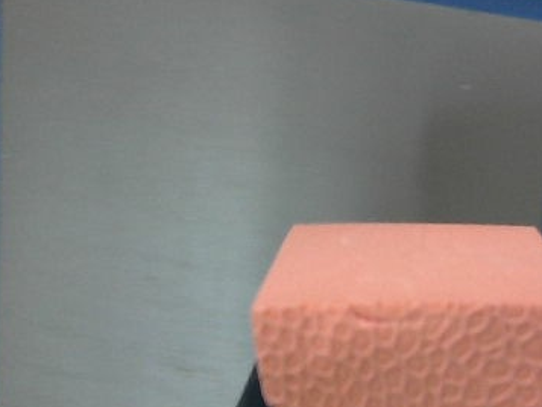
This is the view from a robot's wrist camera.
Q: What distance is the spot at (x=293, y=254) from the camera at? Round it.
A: 0.15 metres
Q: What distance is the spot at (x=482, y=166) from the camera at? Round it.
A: 0.28 metres
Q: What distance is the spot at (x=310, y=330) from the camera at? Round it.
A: 0.12 metres
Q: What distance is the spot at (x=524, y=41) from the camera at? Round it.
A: 0.27 metres
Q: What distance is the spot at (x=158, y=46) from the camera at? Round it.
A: 0.30 metres
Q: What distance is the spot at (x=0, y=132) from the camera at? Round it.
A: 0.32 metres
